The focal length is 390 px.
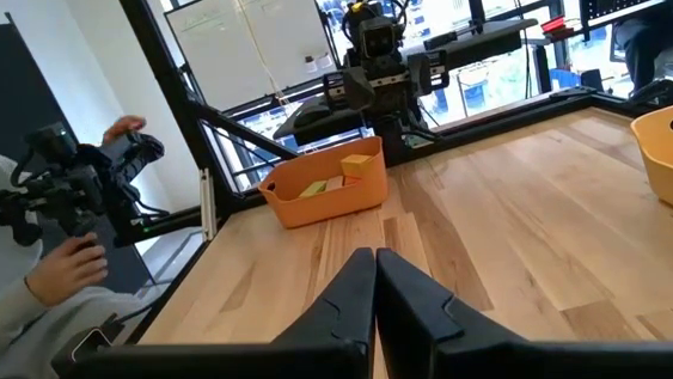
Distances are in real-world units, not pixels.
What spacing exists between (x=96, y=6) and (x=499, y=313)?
3522mm

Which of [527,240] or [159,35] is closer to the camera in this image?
[527,240]

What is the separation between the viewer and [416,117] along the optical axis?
31.68 inches

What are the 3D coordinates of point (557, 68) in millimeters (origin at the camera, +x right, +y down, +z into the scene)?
(1497, -817, 2616)

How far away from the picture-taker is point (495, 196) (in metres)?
0.513

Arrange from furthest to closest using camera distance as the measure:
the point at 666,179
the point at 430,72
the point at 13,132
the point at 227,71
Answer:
the point at 227,71 → the point at 13,132 → the point at 430,72 → the point at 666,179

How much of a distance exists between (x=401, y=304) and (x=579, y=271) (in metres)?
0.334

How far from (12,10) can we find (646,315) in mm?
3305

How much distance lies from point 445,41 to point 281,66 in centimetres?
227.9

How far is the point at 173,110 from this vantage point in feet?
2.414

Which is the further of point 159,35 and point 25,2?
point 25,2

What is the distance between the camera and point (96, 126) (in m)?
2.830

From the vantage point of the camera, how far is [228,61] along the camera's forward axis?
3.160 meters

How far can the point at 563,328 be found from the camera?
288mm

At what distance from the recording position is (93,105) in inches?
112.61

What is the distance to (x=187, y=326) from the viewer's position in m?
0.464

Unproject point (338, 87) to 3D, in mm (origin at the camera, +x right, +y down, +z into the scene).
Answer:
(4, -149, 576)

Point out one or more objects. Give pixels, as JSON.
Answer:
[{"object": "seated person", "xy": [23, 256]}]
